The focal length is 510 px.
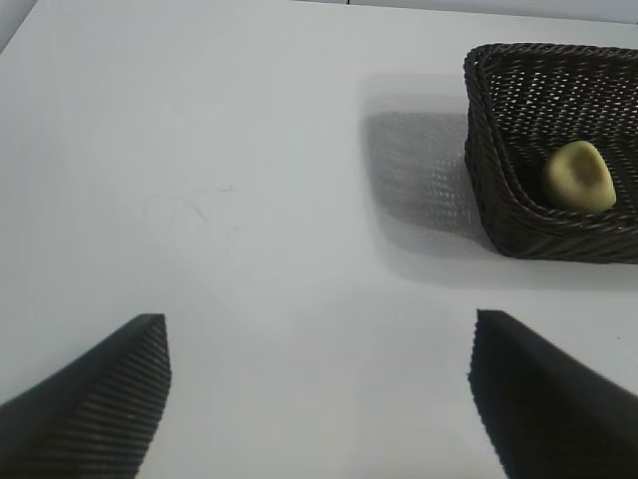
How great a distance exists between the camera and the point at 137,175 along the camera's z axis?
0.461m

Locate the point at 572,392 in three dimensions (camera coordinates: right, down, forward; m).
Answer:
(0.040, 0.027, 0.084)

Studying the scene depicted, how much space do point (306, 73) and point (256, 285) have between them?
277 millimetres

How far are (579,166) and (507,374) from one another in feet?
1.305

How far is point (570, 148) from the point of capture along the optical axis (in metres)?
0.461

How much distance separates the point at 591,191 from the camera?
0.436 meters

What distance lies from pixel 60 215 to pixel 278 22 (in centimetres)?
34.9

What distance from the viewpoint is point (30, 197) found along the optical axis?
0.436 metres

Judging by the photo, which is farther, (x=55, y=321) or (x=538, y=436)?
(x=55, y=321)

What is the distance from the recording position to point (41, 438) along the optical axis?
6.9cm

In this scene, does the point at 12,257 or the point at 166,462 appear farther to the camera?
the point at 12,257

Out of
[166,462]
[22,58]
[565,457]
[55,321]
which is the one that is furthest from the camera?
[22,58]

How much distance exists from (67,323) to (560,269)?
38.8 cm

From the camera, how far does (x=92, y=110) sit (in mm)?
508

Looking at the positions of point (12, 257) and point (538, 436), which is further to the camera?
point (12, 257)

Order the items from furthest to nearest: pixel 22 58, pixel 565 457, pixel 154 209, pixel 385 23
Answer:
pixel 385 23 > pixel 22 58 > pixel 154 209 > pixel 565 457

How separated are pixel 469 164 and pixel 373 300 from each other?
0.181m

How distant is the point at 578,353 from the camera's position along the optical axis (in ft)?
1.276

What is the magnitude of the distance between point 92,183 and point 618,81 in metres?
0.488

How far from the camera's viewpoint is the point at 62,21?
59.2 cm

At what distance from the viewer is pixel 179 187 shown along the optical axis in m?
0.457

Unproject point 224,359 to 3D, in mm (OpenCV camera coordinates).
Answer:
(-71, 93, 363)

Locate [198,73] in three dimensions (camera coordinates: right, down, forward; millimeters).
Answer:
(-136, -165, 556)
